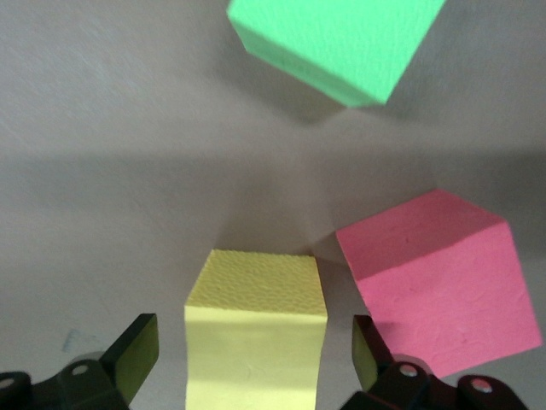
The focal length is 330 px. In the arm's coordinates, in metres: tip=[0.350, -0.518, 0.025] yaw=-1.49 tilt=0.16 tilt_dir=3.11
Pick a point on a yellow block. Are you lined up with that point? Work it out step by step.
Yellow block: at (254, 315)
Going straight down, the gripper lands at: (254, 333)
Gap right in the picture ≈ 0.003 m
Gap up in the picture ≈ 0.026 m
Picture right, in the arm's axes = (cos(yaw), sin(yaw)) = (cos(-1.49), sin(-1.49)) = (0.081, -0.997)
Picture up, in the arm's axes = (-sin(yaw), cos(yaw)) = (0.997, 0.081)
Move = gap right × picture right + gap up × picture up = 0.003 × (0.081, -0.997) + 0.026 × (0.997, 0.081) = (0.026, -0.001) m
Goal = tip + move = (0.350, -0.518) + (0.026, -0.001) = (0.376, -0.519) m
Length of the move = √(0.026² + (-0.001)²) = 0.026 m
Lined up (within 0.02 m)? 0.026 ≥ 0.02, so no
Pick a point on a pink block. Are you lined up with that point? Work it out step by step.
Pink block: at (432, 260)
Going straight down, the gripper lands at: (254, 333)
Gap right in the picture ≈ 0.071 m
Gap up in the picture ≈ 0.049 m
Picture right, in the arm's axes = (cos(yaw), sin(yaw)) = (cos(-1.49), sin(-1.49)) = (0.081, -0.997)
Picture up, in the arm's axes = (-sin(yaw), cos(yaw)) = (0.997, 0.081)
Move = gap right × picture right + gap up × picture up = 0.071 × (0.081, -0.997) + 0.049 × (0.997, 0.081) = (0.055, -0.067) m
Goal = tip + move = (0.350, -0.518) + (0.055, -0.067) = (0.405, -0.585) m
Length of the move = √(0.055² + (-0.067)²) = 0.087 m
Lined up (within 0.02 m)? 0.087 ≥ 0.02, so no
